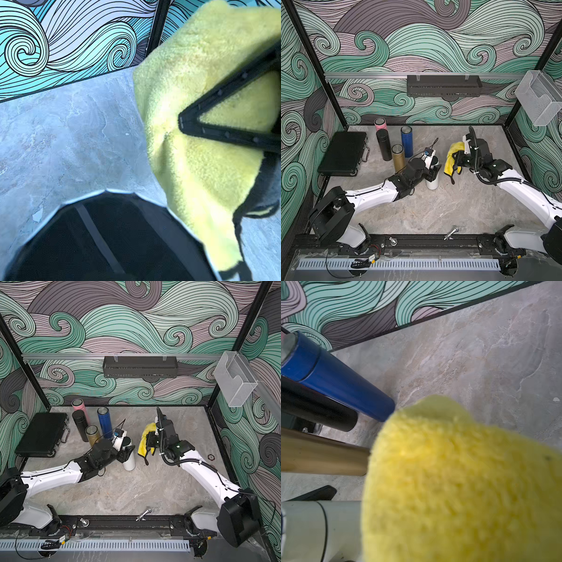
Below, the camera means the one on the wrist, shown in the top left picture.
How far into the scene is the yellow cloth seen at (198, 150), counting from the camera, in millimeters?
132 millimeters
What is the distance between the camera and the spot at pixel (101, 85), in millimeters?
536 millimeters
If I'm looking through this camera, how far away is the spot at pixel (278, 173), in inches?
4.6 inches
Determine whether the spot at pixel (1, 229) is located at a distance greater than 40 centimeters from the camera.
no
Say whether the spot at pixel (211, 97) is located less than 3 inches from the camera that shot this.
no
